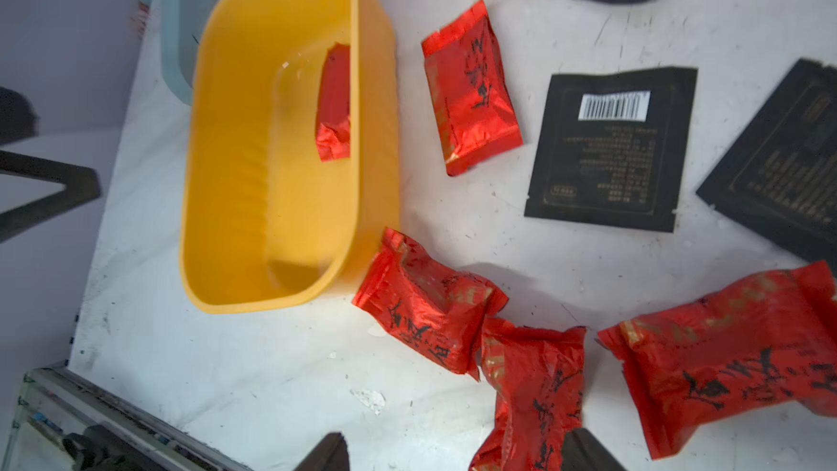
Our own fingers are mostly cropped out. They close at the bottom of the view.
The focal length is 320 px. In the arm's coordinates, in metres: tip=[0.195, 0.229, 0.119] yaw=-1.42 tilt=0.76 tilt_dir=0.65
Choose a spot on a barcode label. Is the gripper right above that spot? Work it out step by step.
Barcode label: pixel (626, 106)
Where the gripper would land: (510, 405)
Error right in the image ≈ 0.062 m
Error up in the image ≈ 0.151 m
Image right, in the arm's axes = (cos(yaw), sin(yaw)) = (cos(-1.42), sin(-1.42)) = (0.150, -0.989)
Image up, in the arm's axes = (-sin(yaw), cos(yaw)) = (0.989, 0.150)
Move = error right × image right + error up × image up = 0.062 × (0.150, -0.989) + 0.151 × (0.989, 0.150) = (0.159, -0.039) m
Target = tip + move = (0.195, 0.229) + (0.159, -0.039) = (0.354, 0.190) m
Length of the move = √(0.159² + (-0.039)²) = 0.164 m
Lined up (within 0.02 m)? 0.164 ≥ 0.02, so no
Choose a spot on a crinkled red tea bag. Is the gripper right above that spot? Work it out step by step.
Crinkled red tea bag: pixel (530, 359)
Where the gripper would land: (510, 405)
Error right in the image ≈ 0.008 m
Error up in the image ≈ 0.019 m
Image right, in the arm's axes = (cos(yaw), sin(yaw)) = (cos(-1.42), sin(-1.42)) = (0.150, -0.989)
Image up, in the arm's axes = (-sin(yaw), cos(yaw)) = (0.989, 0.150)
Move = error right × image right + error up × image up = 0.008 × (0.150, -0.989) + 0.019 × (0.989, 0.150) = (0.020, -0.005) m
Target = tip + move = (0.195, 0.229) + (0.020, -0.005) = (0.215, 0.224) m
Length of the move = √(0.020² + (-0.005)²) = 0.021 m
Lined up (within 0.02 m)? 0.021 ≥ 0.02, so no
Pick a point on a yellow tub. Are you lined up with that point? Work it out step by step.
Yellow tub: pixel (285, 218)
Where the gripper would land: (510, 405)
Error right in the image ≈ -0.208 m
Error up in the image ≈ 0.123 m
Image right, in the arm's axes = (cos(yaw), sin(yaw)) = (cos(-1.42), sin(-1.42)) = (0.150, -0.989)
Image up, in the arm's axes = (-sin(yaw), cos(yaw)) = (0.989, 0.150)
Move = error right × image right + error up × image up = -0.208 × (0.150, -0.989) + 0.123 × (0.989, 0.150) = (0.090, 0.224) m
Target = tip + move = (0.195, 0.229) + (0.090, 0.224) = (0.285, 0.453) m
Length of the move = √(0.090² + 0.224²) = 0.241 m
Lined up (within 0.02 m)? 0.241 ≥ 0.02, so no
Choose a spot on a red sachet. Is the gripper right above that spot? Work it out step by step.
Red sachet: pixel (473, 108)
Where the gripper would land: (510, 405)
Error right in the image ≈ -0.026 m
Error up in the image ≈ 0.167 m
Image right, in the arm's axes = (cos(yaw), sin(yaw)) = (cos(-1.42), sin(-1.42)) = (0.150, -0.989)
Image up, in the arm's axes = (-sin(yaw), cos(yaw)) = (0.989, 0.150)
Move = error right × image right + error up × image up = -0.026 × (0.150, -0.989) + 0.167 × (0.989, 0.150) = (0.161, 0.051) m
Target = tip + move = (0.195, 0.229) + (0.161, 0.051) = (0.356, 0.280) m
Length of the move = √(0.161² + 0.051²) = 0.169 m
Lined up (within 0.02 m)? 0.169 ≥ 0.02, so no
